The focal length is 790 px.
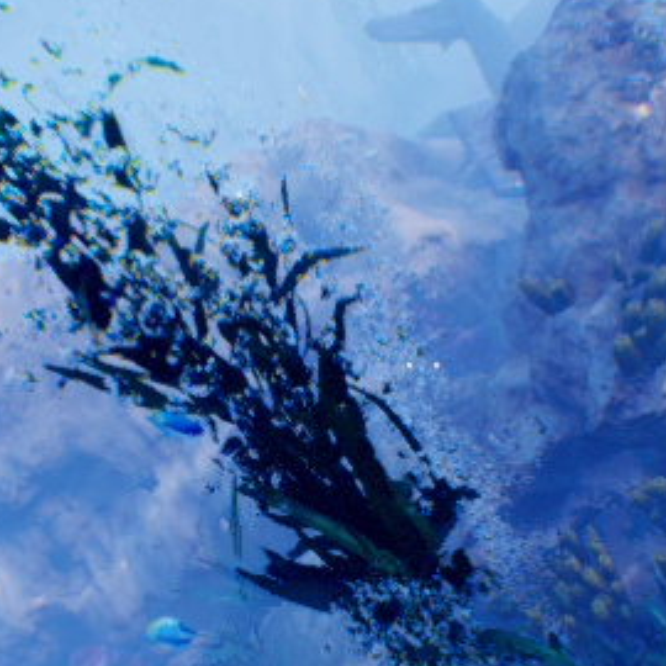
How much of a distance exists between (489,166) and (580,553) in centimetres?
1052

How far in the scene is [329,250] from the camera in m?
15.9

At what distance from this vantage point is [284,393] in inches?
110

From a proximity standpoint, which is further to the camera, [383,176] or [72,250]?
[383,176]

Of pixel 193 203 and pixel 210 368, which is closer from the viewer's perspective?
pixel 210 368

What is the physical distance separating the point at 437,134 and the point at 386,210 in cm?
798

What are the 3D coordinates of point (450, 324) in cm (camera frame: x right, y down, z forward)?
(195, -1, 1371)

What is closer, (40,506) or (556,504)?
(556,504)

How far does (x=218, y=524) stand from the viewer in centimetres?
1245

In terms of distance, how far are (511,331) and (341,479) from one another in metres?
8.00

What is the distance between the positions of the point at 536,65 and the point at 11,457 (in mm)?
9905

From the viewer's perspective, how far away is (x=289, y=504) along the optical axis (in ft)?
9.20

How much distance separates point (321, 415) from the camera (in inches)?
118

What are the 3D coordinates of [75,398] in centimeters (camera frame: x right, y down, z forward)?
(-449, 121, 1356)

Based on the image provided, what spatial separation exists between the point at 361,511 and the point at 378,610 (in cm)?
55

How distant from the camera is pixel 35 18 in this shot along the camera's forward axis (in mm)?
55162

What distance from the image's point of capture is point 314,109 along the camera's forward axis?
147 ft

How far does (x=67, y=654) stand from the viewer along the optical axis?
477 inches

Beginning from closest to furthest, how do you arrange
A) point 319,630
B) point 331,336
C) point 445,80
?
1. point 331,336
2. point 319,630
3. point 445,80

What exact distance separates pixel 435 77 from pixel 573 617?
1392 inches

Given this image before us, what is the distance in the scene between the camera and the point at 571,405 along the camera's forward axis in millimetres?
8057

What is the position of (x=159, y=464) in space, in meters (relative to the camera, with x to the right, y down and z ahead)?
(-3.02, 2.34, 13.36)

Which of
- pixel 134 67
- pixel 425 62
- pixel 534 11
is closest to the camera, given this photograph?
pixel 134 67
